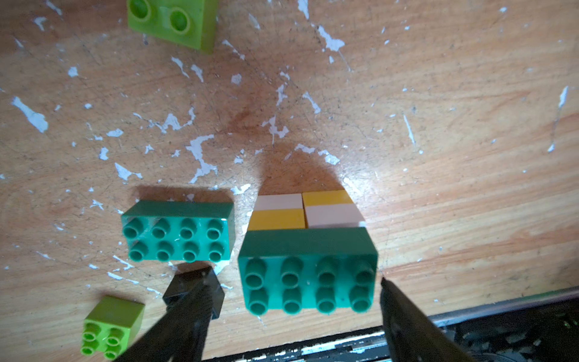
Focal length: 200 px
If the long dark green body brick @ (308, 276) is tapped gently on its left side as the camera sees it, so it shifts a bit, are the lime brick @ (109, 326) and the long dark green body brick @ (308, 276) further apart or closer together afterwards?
further apart
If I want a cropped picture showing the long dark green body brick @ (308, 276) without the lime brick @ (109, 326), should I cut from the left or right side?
left
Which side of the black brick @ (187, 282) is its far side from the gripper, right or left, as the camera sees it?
left
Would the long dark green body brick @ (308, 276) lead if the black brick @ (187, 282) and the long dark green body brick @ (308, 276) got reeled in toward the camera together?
yes
